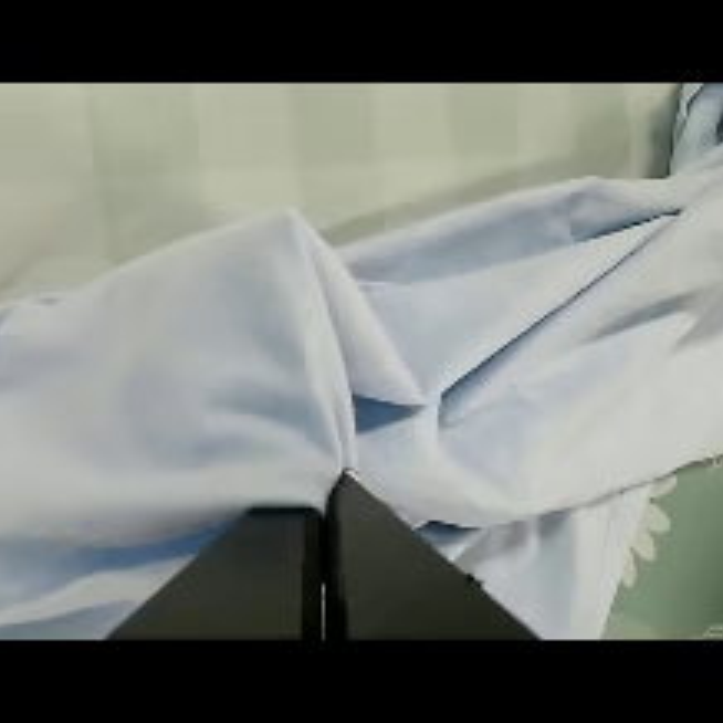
Operator: For this image, determine the depth of the point at [641, 157]. Roughly is fine.
Robot: 420mm
Operator: For this image, is the point at [273, 184] less than 100mm away from the camera?
Robot: No
Operator: Give me the direct distance from the point at [34, 210] to the point at [137, 233]. Roughly is fine.
Robot: 35mm
Operator: What's the distance from my viewpoint to the point at [333, 210]? Roughly is fine.
Robot: 319mm
Operator: Which is nearer to us in this shot, the point at [512, 174] or the point at [137, 233]?
Robot: The point at [137, 233]
Operator: What is the distance between the camera and the point at [34, 210]? Roughly is fine.
Robot: 256mm
